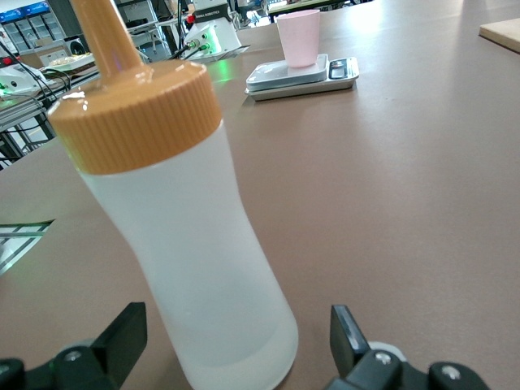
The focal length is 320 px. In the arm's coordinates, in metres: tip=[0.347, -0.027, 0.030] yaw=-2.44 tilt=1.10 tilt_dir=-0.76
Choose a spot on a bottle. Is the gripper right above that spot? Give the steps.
Bottle: at (141, 132)
Going straight down, the gripper lands at: (241, 310)
Offset right in the picture ≈ 0.002 m
Offset up in the picture ≈ -0.021 m (as if seen from straight overhead; perspective puts the point's pixel above the landing spot)
Picture right, in the arm's axes = (cos(yaw), sin(yaw)) = (cos(-2.44), sin(-2.44)) = (-0.764, -0.645)
Picture up, in the arm's axes = (-sin(yaw), cos(yaw)) = (0.645, -0.764)
Move = offset right × picture right + offset up × picture up = 0.002 × (-0.764, -0.645) + (-0.021) × (0.645, -0.764) = (-0.015, 0.015) m
Goal = tip + move = (0.347, -0.027) + (-0.015, 0.015) = (0.332, -0.012) m
Distance to move = √((-0.015)² + 0.015²) = 0.021 m
Lined up (within 0.02 m)? 0.021 ≥ 0.02, so no
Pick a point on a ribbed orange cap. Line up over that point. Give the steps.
Ribbed orange cap: at (128, 121)
Going straight down, the gripper lands at: (241, 310)
Offset right in the picture ≈ 0.000 m
Offset up in the picture ≈ -0.021 m (as if seen from straight overhead; perspective puts the point's pixel above the landing spot)
Picture right, in the arm's axes = (cos(yaw), sin(yaw)) = (cos(-2.44), sin(-2.44)) = (-0.764, -0.645)
Picture up, in the arm's axes = (-sin(yaw), cos(yaw)) = (0.645, -0.764)
Move = offset right × picture right + offset up × picture up = 0.000 × (-0.764, -0.645) + (-0.021) × (0.645, -0.764) = (-0.014, 0.016) m
Goal = tip + move = (0.347, -0.027) + (-0.014, 0.016) = (0.333, -0.011) m
Distance to move = √((-0.014)² + 0.016²) = 0.021 m
Already lined up (within 0.02 m)? 0.021 ≥ 0.02, so no
